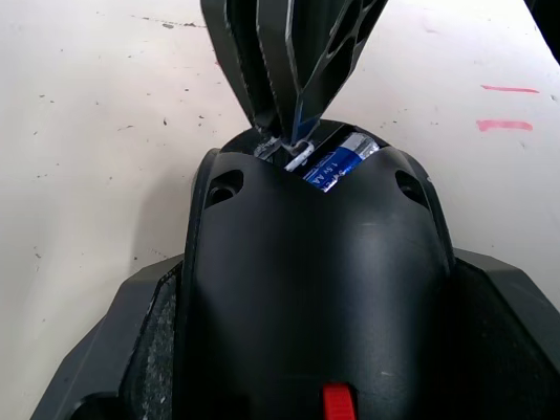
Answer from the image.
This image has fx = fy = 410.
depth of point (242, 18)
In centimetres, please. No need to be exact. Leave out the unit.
8
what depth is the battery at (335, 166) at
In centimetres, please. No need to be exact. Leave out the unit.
10
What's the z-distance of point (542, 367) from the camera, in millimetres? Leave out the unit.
58
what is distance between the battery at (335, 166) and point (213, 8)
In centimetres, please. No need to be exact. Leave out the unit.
5
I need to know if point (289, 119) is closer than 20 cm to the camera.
yes
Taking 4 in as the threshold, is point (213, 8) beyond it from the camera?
no
